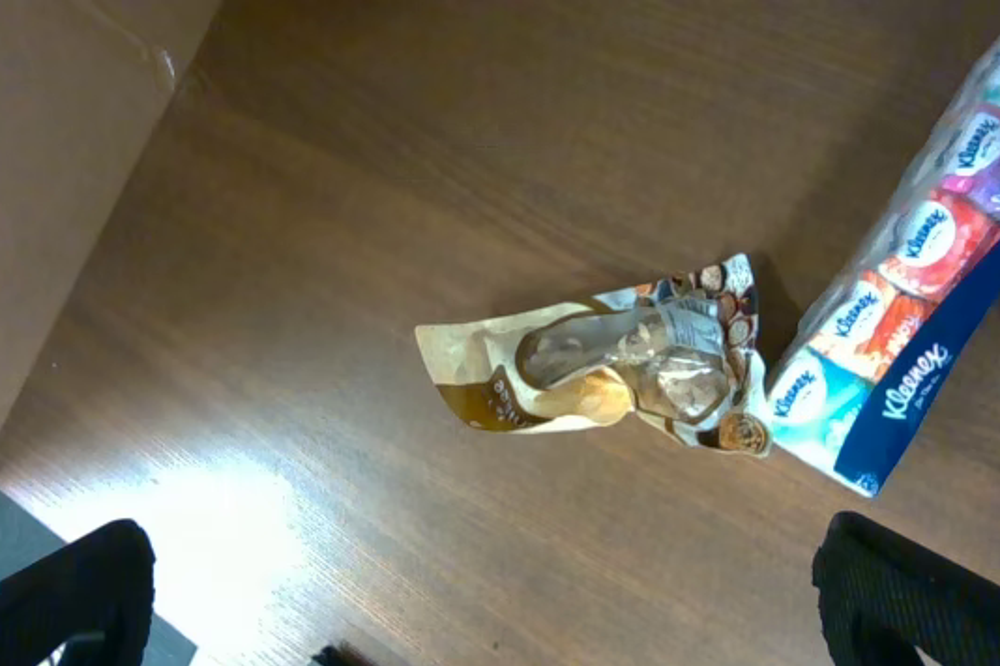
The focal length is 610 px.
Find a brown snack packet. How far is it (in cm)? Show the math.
Position in the image: (643, 348)
Edge pixels: (463, 419), (756, 353)
Size in the image = √((756 − 463)² + (419 − 353)²) = 300 px
Real size ≈ 17.9 cm
Distance = focal length × real size ÷ size in the image = 610 × 17.9 ÷ 300 = 36.4 cm
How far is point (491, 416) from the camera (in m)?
0.382
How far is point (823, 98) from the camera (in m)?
0.404
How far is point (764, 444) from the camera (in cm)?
32.4
